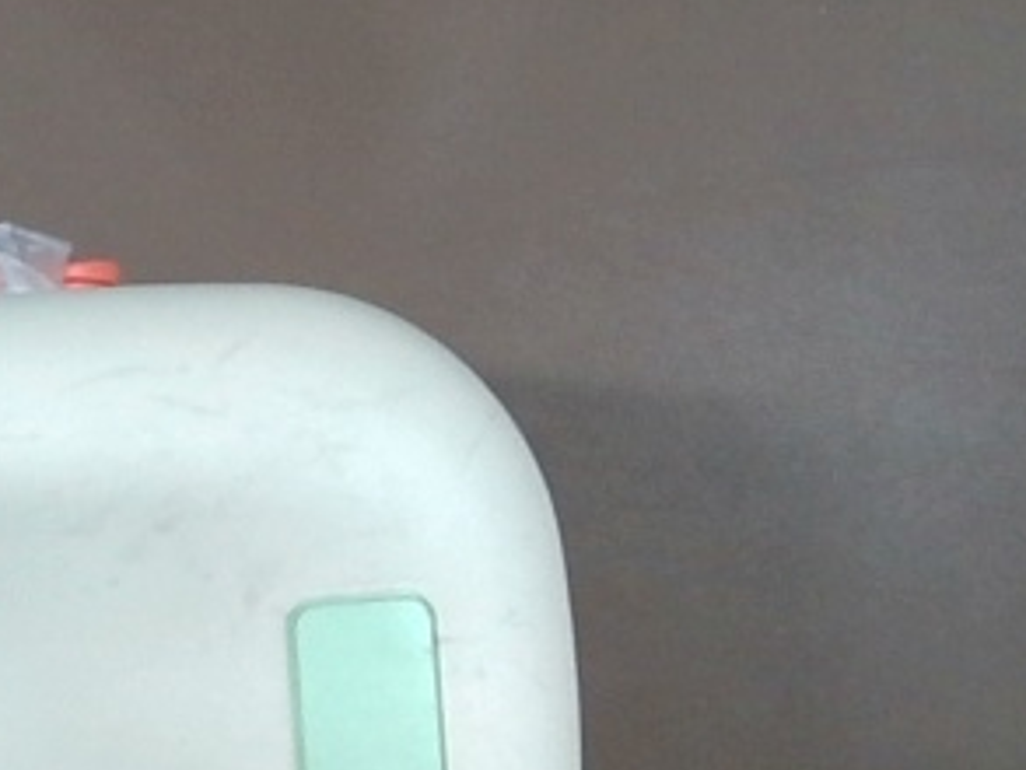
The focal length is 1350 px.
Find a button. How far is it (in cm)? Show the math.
Pixel: (365, 722)
Opposite edges: (296, 729), (442, 718)
Size in pixels = sqrt((442 - 296)^2 + (729 - 718)^2) = 146 px
Physical size ≈ 2.6 cm
Depth = focal length * physical size / size in pixels = 1350 * 2.6 / 146 = 24.0 cm
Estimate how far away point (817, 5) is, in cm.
42.0
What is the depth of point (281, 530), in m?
0.237
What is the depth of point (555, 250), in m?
0.420
